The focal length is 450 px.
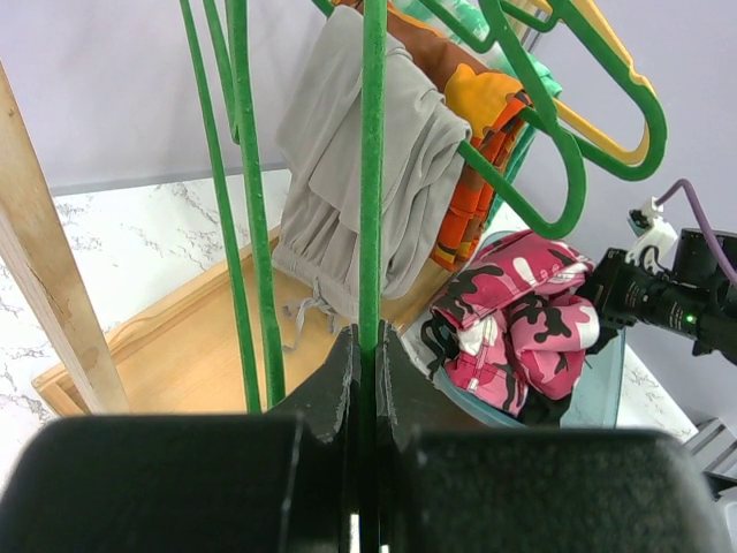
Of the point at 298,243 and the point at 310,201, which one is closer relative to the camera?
the point at 310,201

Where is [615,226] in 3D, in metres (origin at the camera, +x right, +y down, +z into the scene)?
(0.447, -0.097, 0.837)

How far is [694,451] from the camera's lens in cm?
69.7

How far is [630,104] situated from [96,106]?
833mm

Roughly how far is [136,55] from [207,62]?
9.4 cm

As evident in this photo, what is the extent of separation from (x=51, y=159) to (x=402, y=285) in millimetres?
536

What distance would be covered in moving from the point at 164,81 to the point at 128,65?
49mm

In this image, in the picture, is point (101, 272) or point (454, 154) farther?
point (101, 272)

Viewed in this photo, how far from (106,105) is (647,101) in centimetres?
64.3

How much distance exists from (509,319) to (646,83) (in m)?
0.30

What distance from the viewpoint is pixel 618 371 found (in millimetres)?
625

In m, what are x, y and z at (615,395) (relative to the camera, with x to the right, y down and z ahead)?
(0.320, 0.157, 0.597)

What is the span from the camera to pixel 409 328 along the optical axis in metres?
0.68

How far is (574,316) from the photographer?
52.1 cm

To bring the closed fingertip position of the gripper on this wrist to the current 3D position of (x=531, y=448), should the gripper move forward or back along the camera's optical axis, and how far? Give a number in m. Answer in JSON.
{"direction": "back", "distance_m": 0.116}

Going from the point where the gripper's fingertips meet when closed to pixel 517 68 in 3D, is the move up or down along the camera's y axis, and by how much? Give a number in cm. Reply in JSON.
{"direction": "up", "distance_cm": 16.0}

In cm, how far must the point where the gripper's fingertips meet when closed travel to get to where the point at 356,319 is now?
36.2

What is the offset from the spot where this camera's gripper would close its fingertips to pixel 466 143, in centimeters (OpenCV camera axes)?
(7.3, -12.5, 20.5)

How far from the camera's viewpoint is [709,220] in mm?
706

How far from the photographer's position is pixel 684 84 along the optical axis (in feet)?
2.28

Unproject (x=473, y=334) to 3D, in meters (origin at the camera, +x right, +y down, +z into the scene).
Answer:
(0.118, 0.067, 0.541)

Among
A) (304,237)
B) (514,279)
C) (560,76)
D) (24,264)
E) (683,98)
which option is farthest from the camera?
(560,76)

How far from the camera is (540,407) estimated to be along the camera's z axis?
0.60 metres

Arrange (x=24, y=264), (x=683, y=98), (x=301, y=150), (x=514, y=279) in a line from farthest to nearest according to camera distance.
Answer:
(x=683, y=98) → (x=514, y=279) → (x=301, y=150) → (x=24, y=264)

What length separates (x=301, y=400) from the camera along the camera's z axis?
0.09 metres

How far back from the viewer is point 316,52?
1.349 feet

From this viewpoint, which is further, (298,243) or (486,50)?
(298,243)
